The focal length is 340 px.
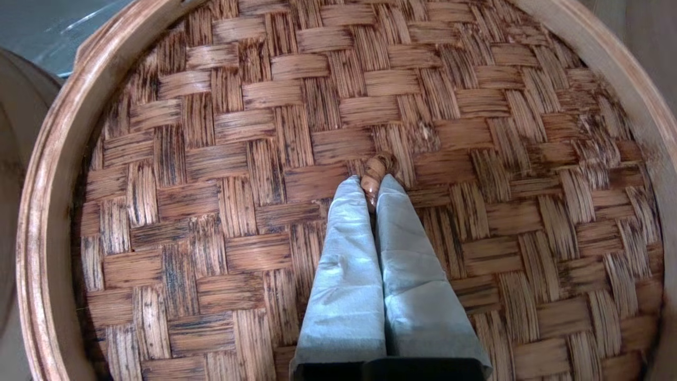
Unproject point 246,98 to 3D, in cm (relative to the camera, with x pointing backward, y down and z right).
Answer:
(-15.3, -4.3, -4.3)

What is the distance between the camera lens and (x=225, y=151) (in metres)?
0.148

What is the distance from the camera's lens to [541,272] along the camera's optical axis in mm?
145

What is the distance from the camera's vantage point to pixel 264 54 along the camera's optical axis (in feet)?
0.517

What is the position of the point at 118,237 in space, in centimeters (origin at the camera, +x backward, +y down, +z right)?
(-14.2, 1.9, -9.5)

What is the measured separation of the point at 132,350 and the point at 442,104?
0.551 ft

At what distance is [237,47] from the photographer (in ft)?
0.519

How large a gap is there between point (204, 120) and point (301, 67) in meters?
0.050

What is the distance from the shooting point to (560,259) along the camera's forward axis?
14.6cm

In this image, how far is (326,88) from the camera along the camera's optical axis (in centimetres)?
15.5

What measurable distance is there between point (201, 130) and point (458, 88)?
120 mm

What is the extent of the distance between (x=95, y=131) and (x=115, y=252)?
55 mm

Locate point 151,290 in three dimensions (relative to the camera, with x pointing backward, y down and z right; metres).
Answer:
(-0.138, 0.040, -0.078)

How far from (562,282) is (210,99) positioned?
6.82 inches

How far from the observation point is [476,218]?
0.150 metres

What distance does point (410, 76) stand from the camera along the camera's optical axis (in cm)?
15.9

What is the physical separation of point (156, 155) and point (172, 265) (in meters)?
0.048

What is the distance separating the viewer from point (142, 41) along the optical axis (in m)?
0.153
